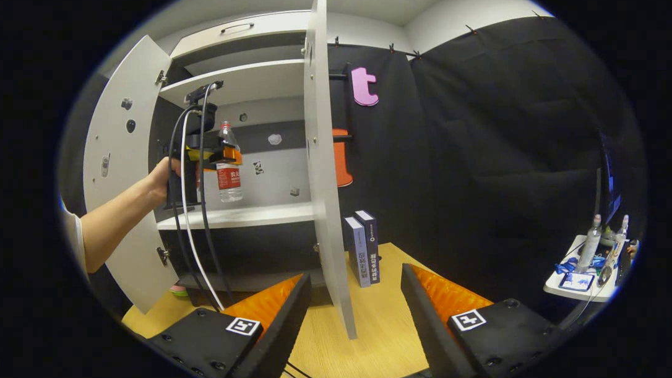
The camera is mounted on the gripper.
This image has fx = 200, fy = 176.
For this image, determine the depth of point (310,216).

48.6 cm

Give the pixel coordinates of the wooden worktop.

(380,332)

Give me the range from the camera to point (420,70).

96.7 cm

